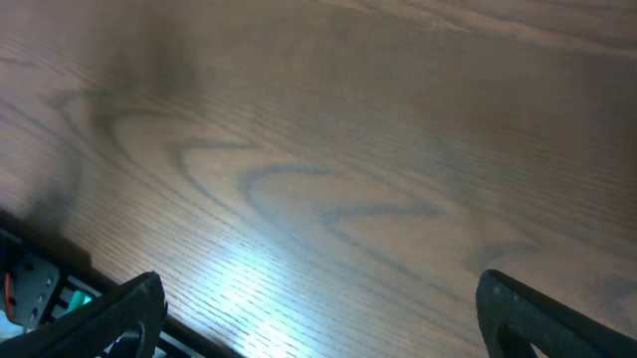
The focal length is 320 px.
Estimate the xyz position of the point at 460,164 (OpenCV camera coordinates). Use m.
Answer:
(0.134, -0.012, 0.297)

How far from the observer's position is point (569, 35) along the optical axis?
0.968 feet

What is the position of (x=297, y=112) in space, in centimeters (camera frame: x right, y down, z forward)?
(-2.0, -6.9, 34.5)

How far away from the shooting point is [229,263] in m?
0.332

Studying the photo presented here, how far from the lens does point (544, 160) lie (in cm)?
28.1

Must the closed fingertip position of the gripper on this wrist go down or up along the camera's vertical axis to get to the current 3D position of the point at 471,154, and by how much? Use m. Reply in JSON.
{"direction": "up", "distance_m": 0.056}

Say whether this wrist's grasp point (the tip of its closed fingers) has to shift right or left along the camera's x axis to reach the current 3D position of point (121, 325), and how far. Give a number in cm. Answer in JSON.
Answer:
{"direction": "left", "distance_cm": 4.6}

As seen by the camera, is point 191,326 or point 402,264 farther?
point 191,326

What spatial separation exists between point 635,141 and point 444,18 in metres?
0.199

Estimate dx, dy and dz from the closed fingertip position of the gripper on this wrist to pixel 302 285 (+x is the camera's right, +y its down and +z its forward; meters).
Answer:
(-0.013, 0.069, 0.216)

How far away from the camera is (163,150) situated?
37.5cm

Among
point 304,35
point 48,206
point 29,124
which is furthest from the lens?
point 29,124

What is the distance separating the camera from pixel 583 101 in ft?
0.926

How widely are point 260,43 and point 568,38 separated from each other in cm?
30.8

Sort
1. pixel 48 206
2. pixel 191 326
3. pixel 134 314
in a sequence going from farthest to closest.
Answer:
1. pixel 48 206
2. pixel 191 326
3. pixel 134 314

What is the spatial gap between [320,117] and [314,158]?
0.144 ft

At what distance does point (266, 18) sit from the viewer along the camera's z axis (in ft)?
1.230

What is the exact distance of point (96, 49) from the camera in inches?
16.83

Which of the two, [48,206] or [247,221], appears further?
[48,206]

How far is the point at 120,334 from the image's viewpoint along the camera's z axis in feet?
0.249

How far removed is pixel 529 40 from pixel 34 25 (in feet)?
2.087

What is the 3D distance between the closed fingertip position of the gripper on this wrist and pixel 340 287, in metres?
0.219

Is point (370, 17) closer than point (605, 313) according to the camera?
No

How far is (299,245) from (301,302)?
0.178ft

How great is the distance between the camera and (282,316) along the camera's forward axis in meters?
0.310

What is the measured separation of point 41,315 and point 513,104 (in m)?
0.514

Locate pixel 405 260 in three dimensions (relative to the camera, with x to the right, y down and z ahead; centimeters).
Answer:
(8.2, 7.5, 29.3)
